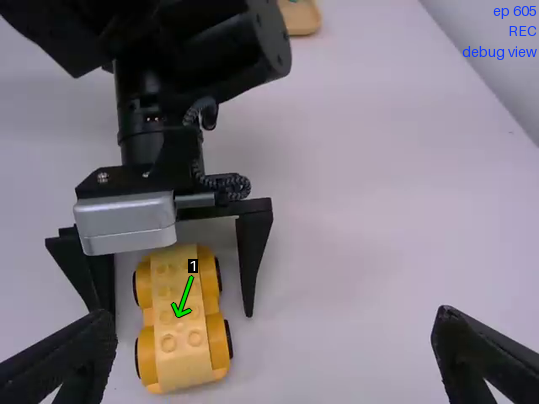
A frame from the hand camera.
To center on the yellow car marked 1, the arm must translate left.
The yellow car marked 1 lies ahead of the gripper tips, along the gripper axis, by 8.5 centimeters.
